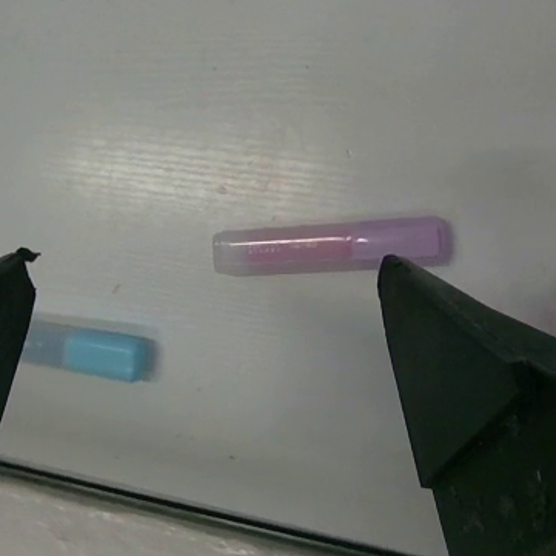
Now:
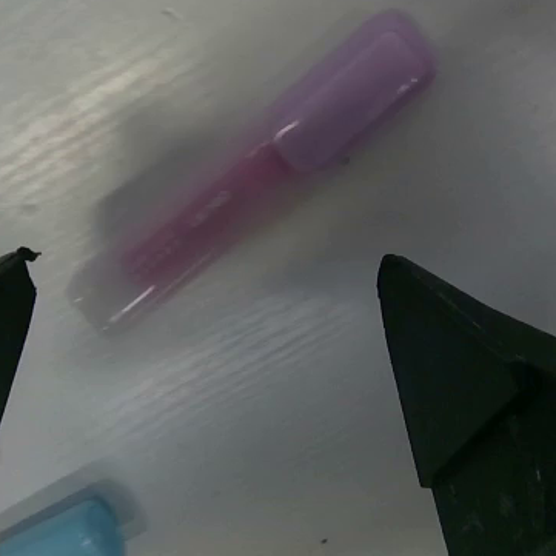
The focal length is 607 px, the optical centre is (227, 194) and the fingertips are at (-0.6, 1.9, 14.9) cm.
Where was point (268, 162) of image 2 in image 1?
[343, 247]
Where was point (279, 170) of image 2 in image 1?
[345, 254]
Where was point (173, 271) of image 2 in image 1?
[268, 262]
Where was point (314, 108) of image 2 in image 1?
[378, 239]
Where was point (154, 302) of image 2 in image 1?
[249, 272]
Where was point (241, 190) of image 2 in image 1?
[322, 247]
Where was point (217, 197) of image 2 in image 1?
[309, 243]
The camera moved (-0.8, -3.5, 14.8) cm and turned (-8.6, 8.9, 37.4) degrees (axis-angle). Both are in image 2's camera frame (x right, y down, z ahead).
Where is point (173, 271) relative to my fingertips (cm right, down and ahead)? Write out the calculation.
Match in image 1: (268, 262)
Lens distortion: small
Corrected for the turn = (268, 262) rotated by (8.6, -8.9, -37.4) degrees = (184, 168)
Parallax in y = 168 - 271 = -103 px
Pixels from centre = 168 - 194 = -26 px
Depth = (focal length × move down - pixels from centre × move ahead) / parallax = (607 × (-3.5) - (-26) × 14.8) / (-103) = (-2124.5 - (-384.8)) / (-103) = -1739.7 / (-103) = 16.9 cm
Right of the camera = (x - centre x) × depth / focal length = (173 - 227) × 16.9 / 607 = -1.5 cm
Down from the camera = (y - centre y) × depth / focal length = (271 - 194) × 16.9 / 607 = 2.1 cm
Offset = (right, down, depth) - fingertips = (-1.5, 2.1, 16.9) - (-0.6, 1.9, 14.9) = (-0.9, 0.2, 2.0) cm
Between the fingers? maybe
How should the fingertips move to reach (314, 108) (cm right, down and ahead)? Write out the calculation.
Match in image 1: (378, 239)
Lens distortion: small
Corrected for the turn = (378, 239) rotated by (8.6, -8.9, -37.4) degrees = (256, 84)
Parallax in x = 256 - 314 = -58 px
Pixels from centre = 256 - 227 = 29 px
Depth = (focal length × move right - pixels from centre × move ahead) / parallax = (607 × (-0.8) - 29 × 14.8) / (-58) = (-485.6 - 429.2) / (-58) = -914.8 / (-58) = 15.8 cm
Right of the camera = (x - centre x) × depth / focal length = (314 - 227) × 15.8 / 607 = 2.3 cm
Down from the camera = (y - centre y) × depth / focal length = (108 - 194) × 15.8 / 607 = -2.2 cm
Offset = (right, down, depth) - fingertips = (2.3, -2.2, 15.8) - (-0.6, 1.9, 14.9) = (2.9, -4.1, 0.9) cm
Between the fingers? no
